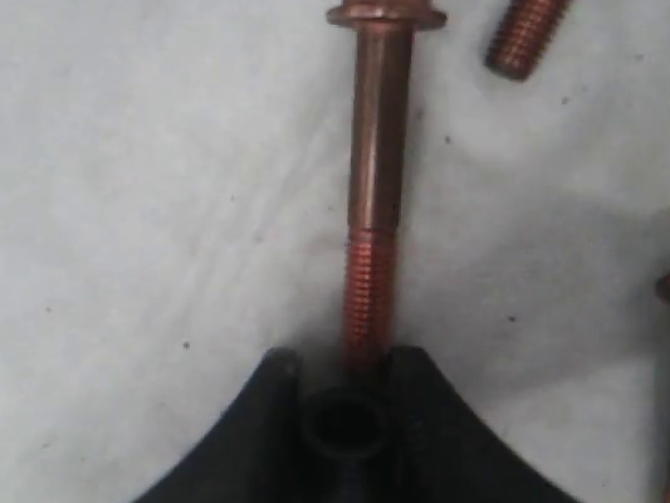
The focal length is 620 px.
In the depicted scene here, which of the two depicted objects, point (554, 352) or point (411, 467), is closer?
point (411, 467)

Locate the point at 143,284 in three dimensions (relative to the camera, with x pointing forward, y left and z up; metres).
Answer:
(0.132, 0.040, -0.007)

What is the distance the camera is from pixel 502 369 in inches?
5.18

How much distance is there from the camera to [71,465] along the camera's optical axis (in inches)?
5.51

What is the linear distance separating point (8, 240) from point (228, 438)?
77 millimetres

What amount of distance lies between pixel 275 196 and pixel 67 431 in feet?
0.226

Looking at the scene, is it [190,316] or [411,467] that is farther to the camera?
[190,316]

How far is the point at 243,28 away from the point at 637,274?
0.094m

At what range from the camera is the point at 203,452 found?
3.20 inches

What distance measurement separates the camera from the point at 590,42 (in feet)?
0.393

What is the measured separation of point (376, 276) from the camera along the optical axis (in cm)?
11.5

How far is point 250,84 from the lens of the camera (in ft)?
0.408

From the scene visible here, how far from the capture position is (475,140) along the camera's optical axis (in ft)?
0.406

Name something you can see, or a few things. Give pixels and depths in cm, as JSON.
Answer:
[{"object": "sleeve", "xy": [343, 426], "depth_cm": 11.2}]

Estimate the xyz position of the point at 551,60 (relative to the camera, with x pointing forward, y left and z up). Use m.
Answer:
(0.121, -0.043, 0.038)

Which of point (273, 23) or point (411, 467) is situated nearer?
point (411, 467)

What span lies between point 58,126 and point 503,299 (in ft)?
0.322

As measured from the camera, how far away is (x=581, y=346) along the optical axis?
0.426ft
